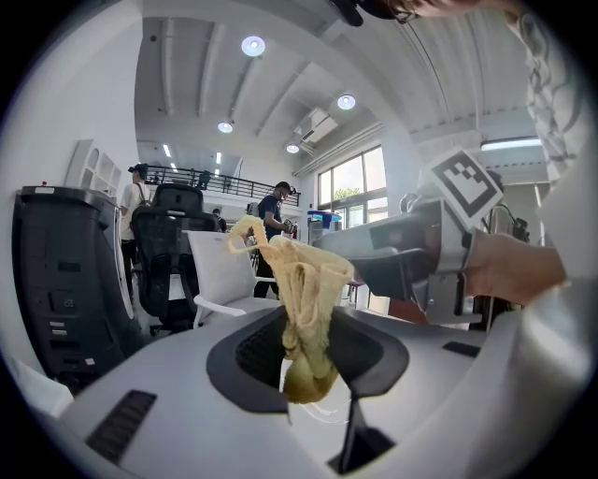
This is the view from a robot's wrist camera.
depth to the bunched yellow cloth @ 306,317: 8.2 cm.
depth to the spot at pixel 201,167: 479.9 cm.
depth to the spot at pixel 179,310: 62.8 cm.
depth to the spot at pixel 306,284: 8.6 cm.
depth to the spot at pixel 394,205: 335.7 cm.
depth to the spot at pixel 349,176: 490.1 cm.
